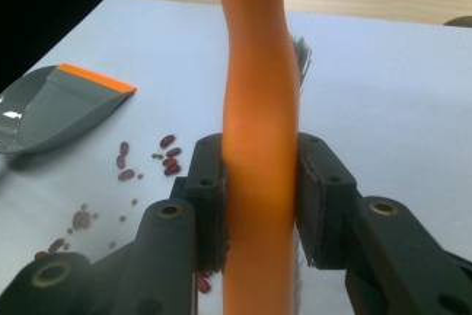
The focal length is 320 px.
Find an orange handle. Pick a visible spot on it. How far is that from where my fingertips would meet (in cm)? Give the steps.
Where the fingertips would meet: at (253, 163), depth ≈ 11.2 cm
Orange handle: at (261, 95), depth ≈ 8.5 cm
Ahead = object depth − fingertip depth = 8.5 − 11.2 = -2.7 cm
Right of the fingertips ≈ 0.0 cm
Down from the fingertips ≈ -2.0 cm
Straight-line distance = √(ahead² + right² + down²) = √((-2.7)² + 0.0² + (-2.0)²) = 3.4 cm
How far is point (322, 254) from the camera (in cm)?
7.9
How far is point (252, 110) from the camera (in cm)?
8.5
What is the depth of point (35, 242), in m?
0.288
